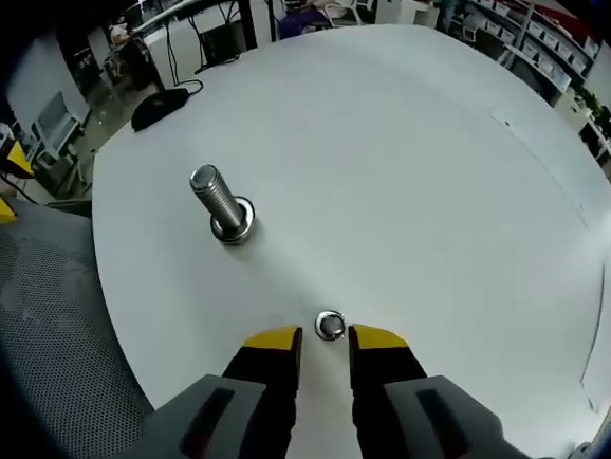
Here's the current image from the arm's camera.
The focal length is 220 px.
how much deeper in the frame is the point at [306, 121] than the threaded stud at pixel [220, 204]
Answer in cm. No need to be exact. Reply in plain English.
It's 10 cm farther away.
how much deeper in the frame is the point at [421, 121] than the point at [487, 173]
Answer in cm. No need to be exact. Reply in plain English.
It's 4 cm farther away.
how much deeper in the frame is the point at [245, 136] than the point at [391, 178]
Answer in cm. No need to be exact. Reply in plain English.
It's 4 cm farther away.
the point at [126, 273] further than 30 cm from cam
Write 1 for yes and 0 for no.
0
